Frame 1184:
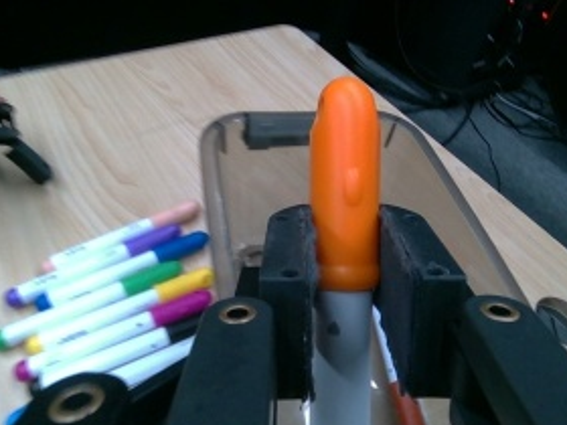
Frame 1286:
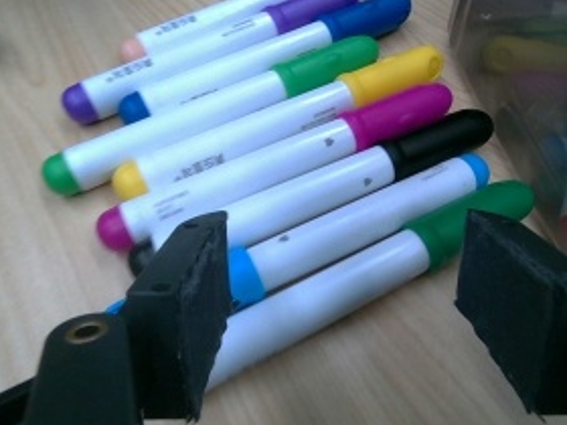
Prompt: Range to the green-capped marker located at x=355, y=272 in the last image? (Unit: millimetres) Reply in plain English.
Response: Roughly 128 millimeters from the viewpoint.

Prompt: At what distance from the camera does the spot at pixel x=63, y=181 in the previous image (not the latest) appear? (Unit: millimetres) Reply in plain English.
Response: The depth is 419 millimeters.

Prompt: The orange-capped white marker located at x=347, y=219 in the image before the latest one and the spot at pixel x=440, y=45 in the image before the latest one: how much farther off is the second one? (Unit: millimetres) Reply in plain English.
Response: I'd say 1463 millimeters.

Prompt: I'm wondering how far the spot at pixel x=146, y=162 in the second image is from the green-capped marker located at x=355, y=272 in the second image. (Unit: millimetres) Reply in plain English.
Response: They're about 77 millimeters apart.

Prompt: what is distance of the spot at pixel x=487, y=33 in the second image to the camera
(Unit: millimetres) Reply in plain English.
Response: Roughly 162 millimeters.

